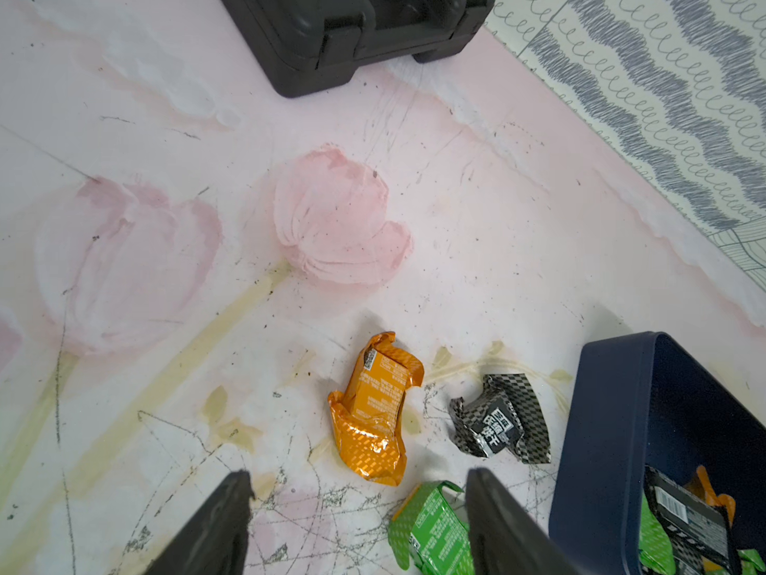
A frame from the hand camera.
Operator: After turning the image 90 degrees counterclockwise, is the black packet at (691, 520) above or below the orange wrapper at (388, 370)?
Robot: above
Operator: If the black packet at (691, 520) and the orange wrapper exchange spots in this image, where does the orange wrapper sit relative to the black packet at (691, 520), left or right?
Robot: right
